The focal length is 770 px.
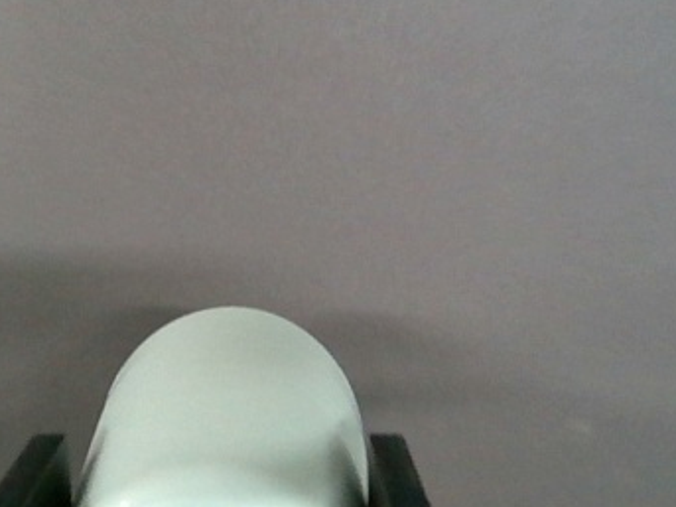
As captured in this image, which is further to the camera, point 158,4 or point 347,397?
point 158,4

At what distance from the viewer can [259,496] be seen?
0.128 meters

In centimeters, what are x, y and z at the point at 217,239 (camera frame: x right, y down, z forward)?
(-4.1, -0.5, 25.6)

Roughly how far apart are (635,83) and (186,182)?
15.2cm

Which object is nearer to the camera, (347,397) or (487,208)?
(347,397)

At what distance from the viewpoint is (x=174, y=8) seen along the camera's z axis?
238 millimetres

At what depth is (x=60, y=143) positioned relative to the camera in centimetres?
24.3

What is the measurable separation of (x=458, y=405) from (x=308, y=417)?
0.419 feet

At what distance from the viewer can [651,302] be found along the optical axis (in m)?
0.277

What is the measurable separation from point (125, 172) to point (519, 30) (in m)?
0.137

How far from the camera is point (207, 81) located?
0.244 meters

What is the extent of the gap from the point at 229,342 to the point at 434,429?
11.3 centimetres

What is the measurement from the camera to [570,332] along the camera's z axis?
0.276 metres

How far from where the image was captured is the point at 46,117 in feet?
0.790

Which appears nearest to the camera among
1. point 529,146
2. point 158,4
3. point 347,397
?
point 347,397

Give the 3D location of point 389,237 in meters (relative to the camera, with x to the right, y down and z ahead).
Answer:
(0.017, -0.006, 0.262)

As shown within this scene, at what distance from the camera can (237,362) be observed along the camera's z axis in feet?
0.586

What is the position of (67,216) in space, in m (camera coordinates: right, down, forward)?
(-0.091, -0.012, 0.248)

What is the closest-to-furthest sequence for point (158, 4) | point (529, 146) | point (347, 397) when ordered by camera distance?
point (347, 397), point (158, 4), point (529, 146)

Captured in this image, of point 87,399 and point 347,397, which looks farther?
point 87,399

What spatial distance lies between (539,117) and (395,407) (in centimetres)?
11.1

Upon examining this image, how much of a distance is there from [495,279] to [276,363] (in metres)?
0.111

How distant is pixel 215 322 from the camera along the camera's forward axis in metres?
0.204
